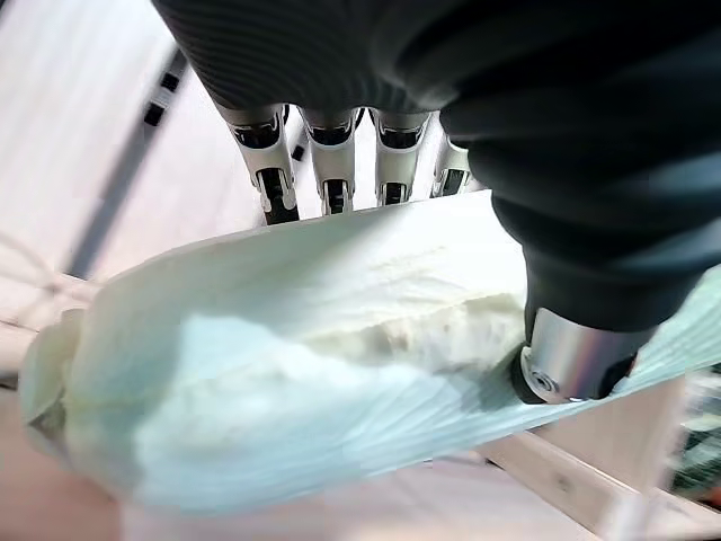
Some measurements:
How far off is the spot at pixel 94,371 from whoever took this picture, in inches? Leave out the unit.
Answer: 3.5
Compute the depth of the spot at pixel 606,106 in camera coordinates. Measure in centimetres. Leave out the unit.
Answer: 3.8
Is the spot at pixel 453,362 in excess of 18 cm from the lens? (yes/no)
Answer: no
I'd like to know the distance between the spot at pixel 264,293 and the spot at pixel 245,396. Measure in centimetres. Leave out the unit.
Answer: 2.7
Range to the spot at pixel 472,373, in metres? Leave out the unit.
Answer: 0.099
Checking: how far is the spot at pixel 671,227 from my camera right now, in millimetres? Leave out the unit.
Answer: 43
